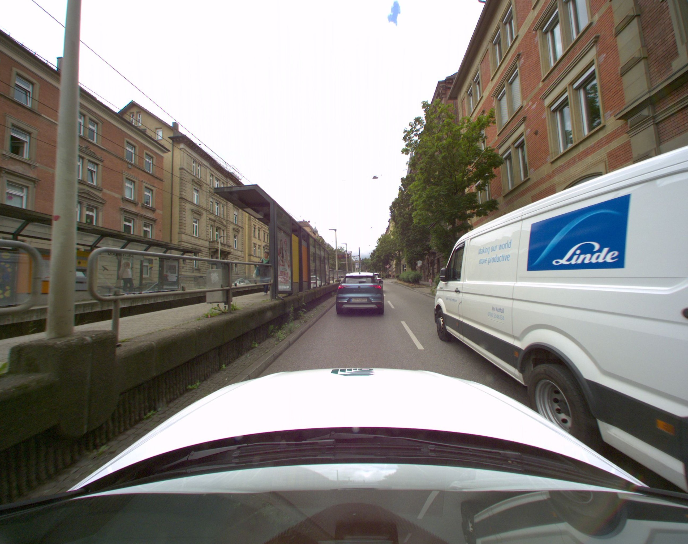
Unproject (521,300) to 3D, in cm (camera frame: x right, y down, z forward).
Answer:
(185, 32, 275)

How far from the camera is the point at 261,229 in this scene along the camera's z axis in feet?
168

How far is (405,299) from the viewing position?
14.4 m

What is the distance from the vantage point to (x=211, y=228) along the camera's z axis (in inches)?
1401

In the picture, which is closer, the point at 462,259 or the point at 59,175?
the point at 59,175

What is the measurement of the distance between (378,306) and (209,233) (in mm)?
33074

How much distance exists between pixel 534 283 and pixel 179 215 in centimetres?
3469

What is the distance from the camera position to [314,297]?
32.7 feet

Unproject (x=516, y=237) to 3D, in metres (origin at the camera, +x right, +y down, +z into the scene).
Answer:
(1.94, -0.38, 2.98)

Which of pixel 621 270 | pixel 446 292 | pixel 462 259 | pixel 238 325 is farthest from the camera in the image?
pixel 446 292

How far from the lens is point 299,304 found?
7830 mm

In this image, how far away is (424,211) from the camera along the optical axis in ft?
43.7

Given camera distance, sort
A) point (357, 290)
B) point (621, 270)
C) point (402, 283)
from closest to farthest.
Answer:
point (621, 270)
point (357, 290)
point (402, 283)

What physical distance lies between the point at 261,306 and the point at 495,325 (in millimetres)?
4119

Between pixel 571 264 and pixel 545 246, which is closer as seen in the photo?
pixel 571 264

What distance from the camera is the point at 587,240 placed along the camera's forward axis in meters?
2.02

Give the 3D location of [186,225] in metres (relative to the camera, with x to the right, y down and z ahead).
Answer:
(-18.99, -5.14, 30.12)

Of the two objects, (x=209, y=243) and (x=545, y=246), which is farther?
(x=209, y=243)

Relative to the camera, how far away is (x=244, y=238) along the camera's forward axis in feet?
153

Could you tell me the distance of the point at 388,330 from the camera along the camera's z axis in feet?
22.5

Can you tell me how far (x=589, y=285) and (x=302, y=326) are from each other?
596cm

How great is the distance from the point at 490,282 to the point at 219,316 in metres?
4.02

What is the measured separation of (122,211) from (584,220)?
97.3ft
